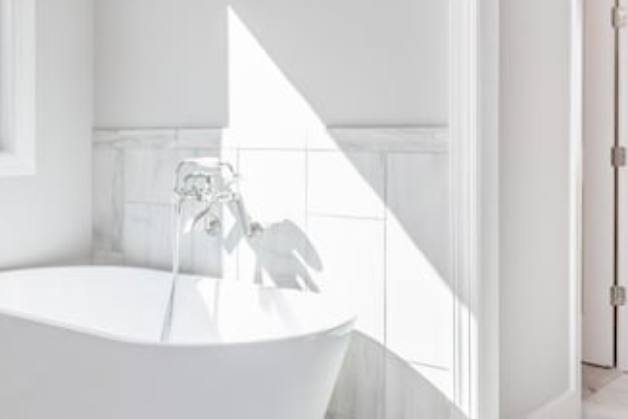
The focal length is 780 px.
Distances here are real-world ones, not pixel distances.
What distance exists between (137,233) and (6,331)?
0.95 m

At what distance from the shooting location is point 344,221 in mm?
2351

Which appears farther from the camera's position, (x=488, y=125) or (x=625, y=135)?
(x=625, y=135)

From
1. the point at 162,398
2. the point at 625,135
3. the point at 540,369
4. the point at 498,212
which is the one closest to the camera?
the point at 162,398

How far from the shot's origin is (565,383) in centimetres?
274

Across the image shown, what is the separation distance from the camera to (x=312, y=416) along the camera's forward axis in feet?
6.53

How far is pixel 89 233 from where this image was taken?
3.22 m

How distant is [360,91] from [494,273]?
2.17 ft

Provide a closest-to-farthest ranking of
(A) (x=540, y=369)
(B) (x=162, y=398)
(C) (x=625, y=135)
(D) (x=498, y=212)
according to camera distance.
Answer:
1. (B) (x=162, y=398)
2. (D) (x=498, y=212)
3. (A) (x=540, y=369)
4. (C) (x=625, y=135)

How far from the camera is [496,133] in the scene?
2.15m

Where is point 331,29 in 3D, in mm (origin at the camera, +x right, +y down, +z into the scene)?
(54, -555, 2371)

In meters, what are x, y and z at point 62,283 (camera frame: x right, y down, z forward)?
(-0.89, 0.26, 2.83)

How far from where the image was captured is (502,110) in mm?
2334

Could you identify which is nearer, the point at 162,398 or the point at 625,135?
the point at 162,398

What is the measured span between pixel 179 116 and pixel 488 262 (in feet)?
4.31

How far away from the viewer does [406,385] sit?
2.25m

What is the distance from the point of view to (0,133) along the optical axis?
295cm

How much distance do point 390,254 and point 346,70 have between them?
1.88ft

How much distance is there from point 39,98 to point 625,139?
246 centimetres

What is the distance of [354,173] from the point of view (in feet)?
7.61

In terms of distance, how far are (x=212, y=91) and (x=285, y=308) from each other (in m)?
0.86

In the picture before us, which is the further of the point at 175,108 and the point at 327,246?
the point at 175,108

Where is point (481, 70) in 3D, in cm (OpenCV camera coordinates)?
(45, -38, 207)
